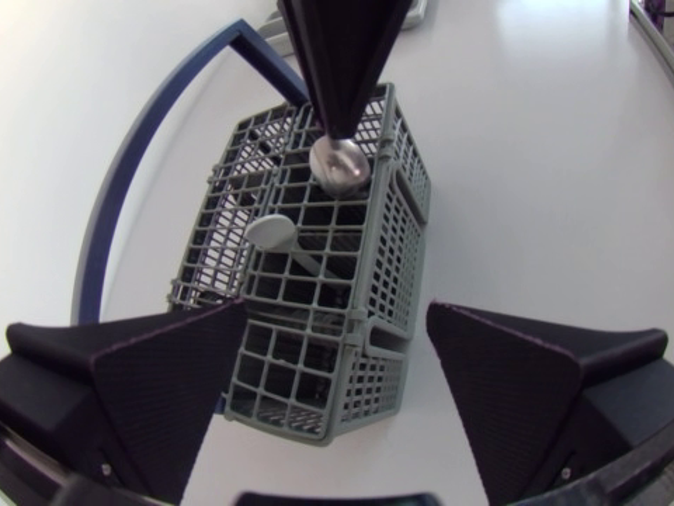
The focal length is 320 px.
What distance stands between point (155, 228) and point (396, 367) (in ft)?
1.568

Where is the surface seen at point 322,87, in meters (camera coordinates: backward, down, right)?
(-0.099, -0.057, -0.005)

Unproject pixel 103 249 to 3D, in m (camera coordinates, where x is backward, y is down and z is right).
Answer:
(-0.099, 0.000, -0.090)

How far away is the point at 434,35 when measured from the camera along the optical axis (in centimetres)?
36.2

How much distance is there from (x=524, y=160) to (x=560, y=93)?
0.108m

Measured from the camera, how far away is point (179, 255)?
1.414 feet

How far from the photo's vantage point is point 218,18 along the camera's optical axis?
0.657 meters

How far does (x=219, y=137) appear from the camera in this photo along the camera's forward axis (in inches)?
19.96

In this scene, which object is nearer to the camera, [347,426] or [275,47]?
[347,426]

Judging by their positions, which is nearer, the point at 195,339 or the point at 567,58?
the point at 195,339

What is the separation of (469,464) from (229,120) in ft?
1.945

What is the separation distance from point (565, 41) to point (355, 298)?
1.373 ft

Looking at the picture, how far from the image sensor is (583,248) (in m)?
0.199

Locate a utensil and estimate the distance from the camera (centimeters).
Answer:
(339,160), 15.5 centimeters

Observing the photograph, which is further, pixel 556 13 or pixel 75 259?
pixel 75 259

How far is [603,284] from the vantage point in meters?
0.182

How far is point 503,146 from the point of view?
262mm

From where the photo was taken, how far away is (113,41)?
432 millimetres
